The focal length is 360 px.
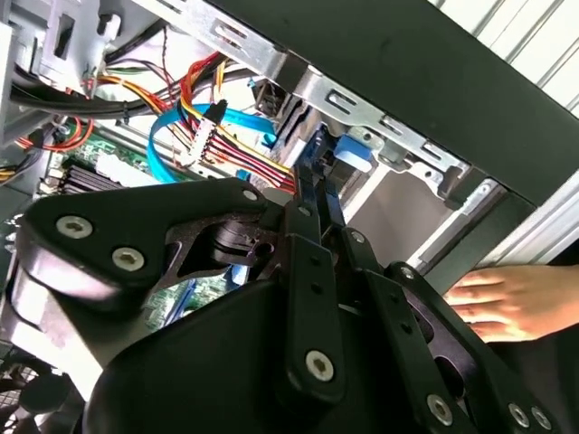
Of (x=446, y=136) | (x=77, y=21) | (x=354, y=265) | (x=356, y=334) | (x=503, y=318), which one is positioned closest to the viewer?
(x=356, y=334)

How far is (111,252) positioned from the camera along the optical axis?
0.226 feet

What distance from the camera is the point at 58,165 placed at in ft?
0.976

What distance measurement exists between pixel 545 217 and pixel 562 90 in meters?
0.137

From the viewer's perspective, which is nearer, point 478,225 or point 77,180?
point 478,225

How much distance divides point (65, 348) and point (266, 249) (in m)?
0.061

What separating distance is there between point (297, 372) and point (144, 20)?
0.943ft

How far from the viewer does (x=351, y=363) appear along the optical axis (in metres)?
0.078

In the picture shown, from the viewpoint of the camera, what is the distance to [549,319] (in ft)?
1.283

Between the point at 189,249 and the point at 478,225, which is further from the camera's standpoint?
the point at 478,225

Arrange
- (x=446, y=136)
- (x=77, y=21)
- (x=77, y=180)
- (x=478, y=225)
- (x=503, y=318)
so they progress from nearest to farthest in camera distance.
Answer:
(x=446, y=136) → (x=478, y=225) → (x=77, y=21) → (x=77, y=180) → (x=503, y=318)

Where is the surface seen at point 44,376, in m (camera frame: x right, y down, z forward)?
(-0.233, 0.154, 0.338)

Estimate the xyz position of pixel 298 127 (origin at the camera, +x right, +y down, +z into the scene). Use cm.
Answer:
(0.5, -4.6, 18.8)

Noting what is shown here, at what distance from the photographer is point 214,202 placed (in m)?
0.100

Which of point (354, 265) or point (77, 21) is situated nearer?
point (354, 265)

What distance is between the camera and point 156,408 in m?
0.053

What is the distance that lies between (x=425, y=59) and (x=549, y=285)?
389 mm

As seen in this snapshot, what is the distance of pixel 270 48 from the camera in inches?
4.97

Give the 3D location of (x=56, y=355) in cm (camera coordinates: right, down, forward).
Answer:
(-4.7, 2.8, 7.1)

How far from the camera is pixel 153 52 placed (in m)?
0.274

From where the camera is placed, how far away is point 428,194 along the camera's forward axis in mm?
221

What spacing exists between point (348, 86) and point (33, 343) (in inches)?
4.71

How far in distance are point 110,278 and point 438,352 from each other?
9.0 centimetres
